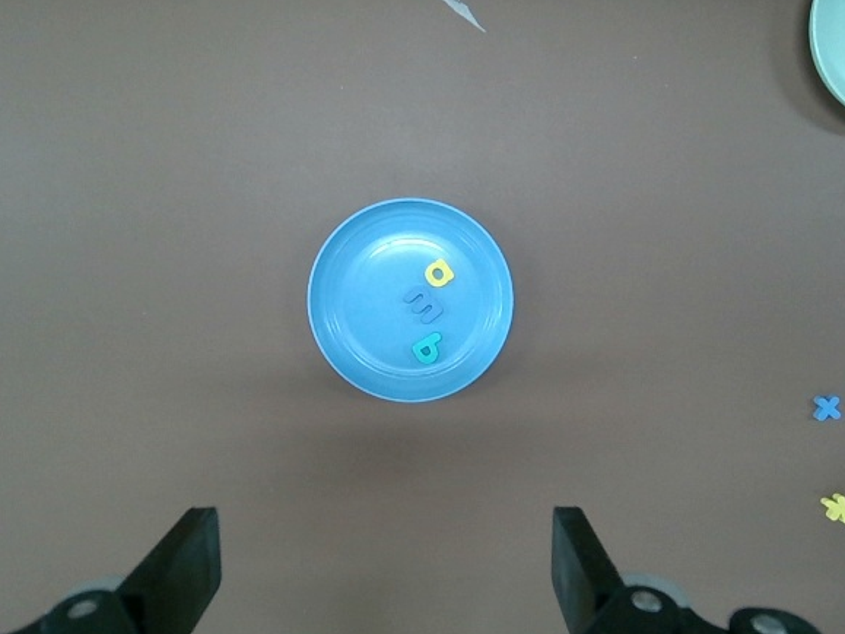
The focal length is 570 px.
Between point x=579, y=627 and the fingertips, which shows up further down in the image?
point x=579, y=627
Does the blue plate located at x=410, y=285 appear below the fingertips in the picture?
no
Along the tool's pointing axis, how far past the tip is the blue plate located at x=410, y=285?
0.400 meters
